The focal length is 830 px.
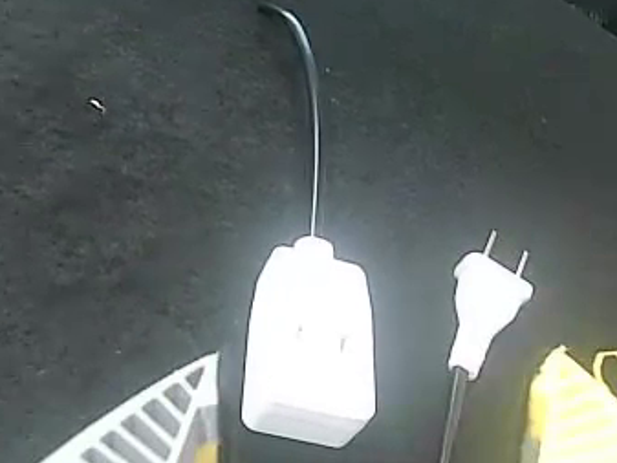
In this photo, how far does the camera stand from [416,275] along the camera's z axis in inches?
10.47

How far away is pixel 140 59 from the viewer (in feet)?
0.92

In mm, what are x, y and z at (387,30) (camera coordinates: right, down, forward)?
(33, -83, 344)

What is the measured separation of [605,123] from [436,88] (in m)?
0.08

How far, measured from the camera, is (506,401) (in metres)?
0.25

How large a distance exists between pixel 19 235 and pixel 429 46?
0.641 feet

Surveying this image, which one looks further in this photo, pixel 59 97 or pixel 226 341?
pixel 59 97

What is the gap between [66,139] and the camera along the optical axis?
0.25 meters

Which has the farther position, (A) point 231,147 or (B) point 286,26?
(B) point 286,26

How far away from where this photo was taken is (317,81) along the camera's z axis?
306 millimetres

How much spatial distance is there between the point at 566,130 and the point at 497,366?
133 millimetres

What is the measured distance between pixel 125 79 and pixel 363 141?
0.09 m

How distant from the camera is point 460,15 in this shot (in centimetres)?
37.2

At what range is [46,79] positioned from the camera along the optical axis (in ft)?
0.85

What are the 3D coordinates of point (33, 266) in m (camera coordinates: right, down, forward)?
(-0.072, 0.009, 0.218)

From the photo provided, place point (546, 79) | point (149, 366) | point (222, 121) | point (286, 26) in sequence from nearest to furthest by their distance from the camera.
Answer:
point (149, 366) < point (222, 121) < point (286, 26) < point (546, 79)

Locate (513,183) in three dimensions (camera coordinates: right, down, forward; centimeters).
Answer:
(7.7, -1.8, 31.2)

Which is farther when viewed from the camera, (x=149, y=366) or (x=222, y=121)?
(x=222, y=121)

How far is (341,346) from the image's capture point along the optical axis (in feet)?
0.69

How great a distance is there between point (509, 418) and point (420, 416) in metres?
0.03

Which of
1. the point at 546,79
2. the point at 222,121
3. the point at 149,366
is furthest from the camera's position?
the point at 546,79

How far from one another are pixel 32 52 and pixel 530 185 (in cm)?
18.3

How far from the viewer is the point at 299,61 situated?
0.31m
